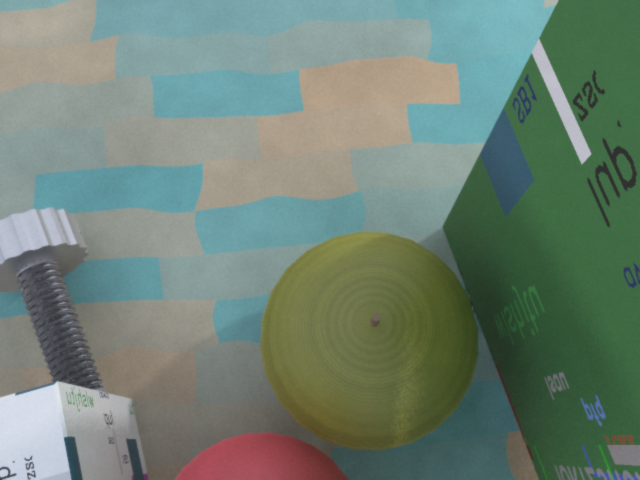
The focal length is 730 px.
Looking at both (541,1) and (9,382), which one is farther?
(541,1)

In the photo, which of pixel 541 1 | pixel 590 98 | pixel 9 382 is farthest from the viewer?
pixel 541 1

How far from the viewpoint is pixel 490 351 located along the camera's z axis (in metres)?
0.272

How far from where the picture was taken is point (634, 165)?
0.433 ft

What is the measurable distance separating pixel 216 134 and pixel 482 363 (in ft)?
0.458

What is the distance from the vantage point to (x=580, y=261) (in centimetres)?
16.8

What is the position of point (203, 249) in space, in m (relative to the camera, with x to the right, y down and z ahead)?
(-0.046, 0.004, 0.286)

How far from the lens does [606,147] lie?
5.51 inches

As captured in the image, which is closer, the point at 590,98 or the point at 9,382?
the point at 590,98

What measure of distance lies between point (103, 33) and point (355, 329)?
186 millimetres

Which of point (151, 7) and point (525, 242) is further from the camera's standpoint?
point (151, 7)

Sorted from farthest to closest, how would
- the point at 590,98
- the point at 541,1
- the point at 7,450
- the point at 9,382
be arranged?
1. the point at 541,1
2. the point at 9,382
3. the point at 7,450
4. the point at 590,98

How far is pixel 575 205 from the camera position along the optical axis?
16.1 centimetres

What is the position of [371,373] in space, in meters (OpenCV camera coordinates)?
(0.015, 0.038, 0.208)

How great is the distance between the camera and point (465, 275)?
0.274 m

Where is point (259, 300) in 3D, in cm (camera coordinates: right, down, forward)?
(-2.3, 2.3, 28.0)

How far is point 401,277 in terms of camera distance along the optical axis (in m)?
0.217

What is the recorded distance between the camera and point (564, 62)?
0.146 m

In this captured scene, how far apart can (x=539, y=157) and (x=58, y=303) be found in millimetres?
171

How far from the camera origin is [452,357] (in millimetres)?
216

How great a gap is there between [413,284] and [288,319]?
3.9 cm

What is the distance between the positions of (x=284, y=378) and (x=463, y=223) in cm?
8.5

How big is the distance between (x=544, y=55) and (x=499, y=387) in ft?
0.494
